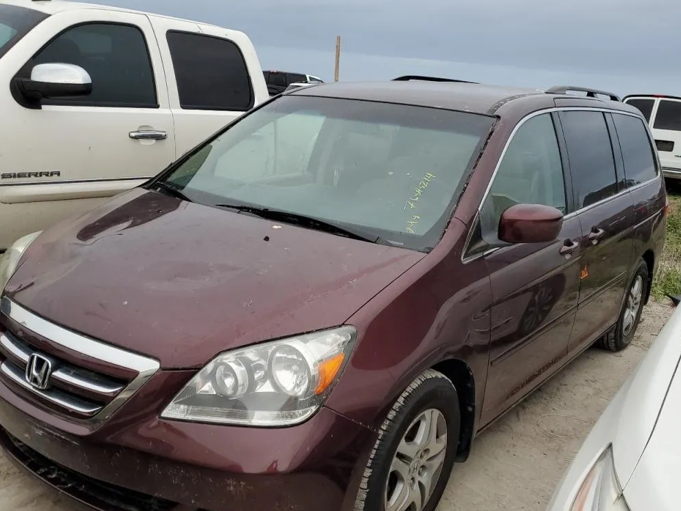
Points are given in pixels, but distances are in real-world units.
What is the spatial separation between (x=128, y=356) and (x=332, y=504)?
77 centimetres

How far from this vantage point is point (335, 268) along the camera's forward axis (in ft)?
8.14

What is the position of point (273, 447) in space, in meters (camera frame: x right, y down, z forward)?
(-0.19, 0.56, 2.02)

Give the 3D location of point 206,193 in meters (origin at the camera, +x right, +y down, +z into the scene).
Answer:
(-0.62, -0.29, 3.23)

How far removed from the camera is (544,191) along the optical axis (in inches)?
133

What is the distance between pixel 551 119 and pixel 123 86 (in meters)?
2.74

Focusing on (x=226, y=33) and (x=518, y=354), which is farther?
(x=226, y=33)

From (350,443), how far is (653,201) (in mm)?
3512

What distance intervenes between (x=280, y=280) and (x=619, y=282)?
272 cm

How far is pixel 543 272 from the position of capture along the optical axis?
3.15m

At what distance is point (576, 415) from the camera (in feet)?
13.0

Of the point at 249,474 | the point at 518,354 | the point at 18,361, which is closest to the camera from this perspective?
the point at 249,474

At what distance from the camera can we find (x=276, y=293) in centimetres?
233

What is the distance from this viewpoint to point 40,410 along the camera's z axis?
227 cm

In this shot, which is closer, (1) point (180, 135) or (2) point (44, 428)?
(2) point (44, 428)

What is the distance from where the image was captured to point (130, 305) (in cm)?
230

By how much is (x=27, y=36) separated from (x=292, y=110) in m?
1.68

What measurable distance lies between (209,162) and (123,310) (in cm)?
140

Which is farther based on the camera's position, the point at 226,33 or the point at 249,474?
the point at 226,33

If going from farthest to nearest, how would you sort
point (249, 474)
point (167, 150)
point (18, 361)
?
point (167, 150), point (18, 361), point (249, 474)

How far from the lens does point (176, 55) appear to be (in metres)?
4.92

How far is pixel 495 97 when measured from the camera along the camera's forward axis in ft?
11.2

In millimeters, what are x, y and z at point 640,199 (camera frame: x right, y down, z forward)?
(1965, -367, 4467)
